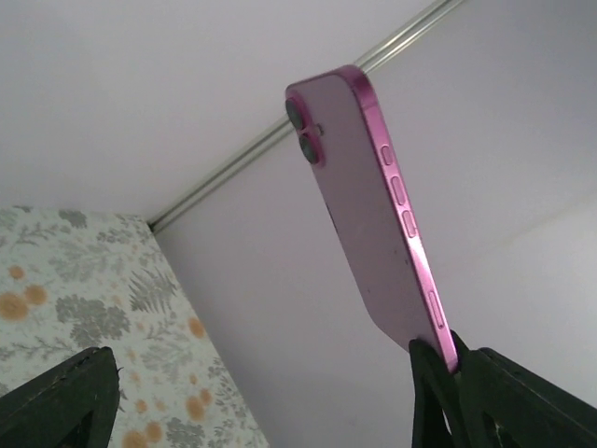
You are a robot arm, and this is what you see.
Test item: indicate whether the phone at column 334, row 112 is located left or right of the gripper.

right

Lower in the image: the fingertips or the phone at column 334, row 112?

the fingertips

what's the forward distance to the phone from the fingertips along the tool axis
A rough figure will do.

about 88 mm

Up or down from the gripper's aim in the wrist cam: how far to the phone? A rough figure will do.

up: 44 mm

